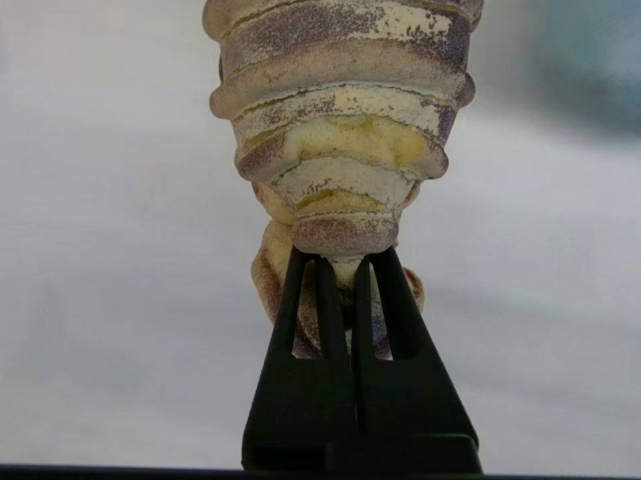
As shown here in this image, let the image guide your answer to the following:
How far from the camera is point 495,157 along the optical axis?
25.3cm

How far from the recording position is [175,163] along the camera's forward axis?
0.844ft

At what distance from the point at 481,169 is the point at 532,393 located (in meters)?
0.142

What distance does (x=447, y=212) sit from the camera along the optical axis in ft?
0.845

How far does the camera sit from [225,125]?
0.831ft

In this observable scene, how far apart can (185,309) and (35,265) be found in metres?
0.104

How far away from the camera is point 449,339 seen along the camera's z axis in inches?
10.50

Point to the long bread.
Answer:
[338, 100]

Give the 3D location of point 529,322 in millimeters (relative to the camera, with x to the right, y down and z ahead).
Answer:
(125, 50, 265)

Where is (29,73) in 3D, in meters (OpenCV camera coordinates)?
(-0.179, -0.103, 0.254)

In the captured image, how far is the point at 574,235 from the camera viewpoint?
10.13 inches

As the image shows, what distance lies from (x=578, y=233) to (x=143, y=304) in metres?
0.267

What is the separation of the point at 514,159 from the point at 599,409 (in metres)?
0.162

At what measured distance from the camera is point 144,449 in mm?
281

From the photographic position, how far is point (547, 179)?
0.832 ft
